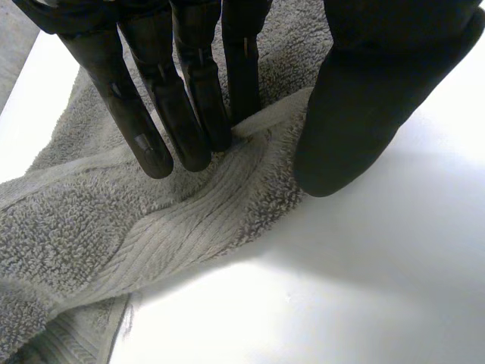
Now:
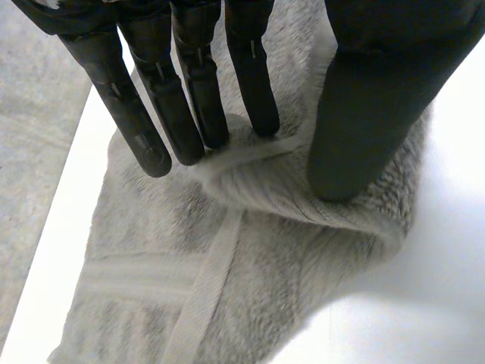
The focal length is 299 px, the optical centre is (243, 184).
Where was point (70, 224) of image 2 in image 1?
[7, 149]
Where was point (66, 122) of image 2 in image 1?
[14, 54]
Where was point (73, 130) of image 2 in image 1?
[20, 63]
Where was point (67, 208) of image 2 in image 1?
[7, 135]
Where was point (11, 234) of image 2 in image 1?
out of view
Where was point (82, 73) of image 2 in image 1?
hidden
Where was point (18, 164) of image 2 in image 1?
out of view
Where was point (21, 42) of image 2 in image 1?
out of view
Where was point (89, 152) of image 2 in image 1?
[32, 87]
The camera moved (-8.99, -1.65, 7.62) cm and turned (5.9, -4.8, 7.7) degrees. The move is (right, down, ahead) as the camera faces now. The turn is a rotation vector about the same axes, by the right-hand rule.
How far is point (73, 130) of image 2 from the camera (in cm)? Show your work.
In image 1: (20, 63)
Lens distortion: small
With the camera's turn undone = (20, 63) rotated by (-5.9, 4.8, -7.7) degrees = (52, 129)
Disparity in x = 52 - 73 = -21 px
Pixels from centre = 52 - 243 = -191 px
Depth = (focal length * move right - pixels from centre * move ahead) / disparity = (299 * (-8.99) - (-191) * 7.62) / (-21) = (-2688.01 - (-1455.42)) / (-21) = -1232.59 / (-21) = 58.7 cm
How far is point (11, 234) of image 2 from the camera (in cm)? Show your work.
In image 1: out of view, so can't triangulate
Depth ≈ 48.1 cm
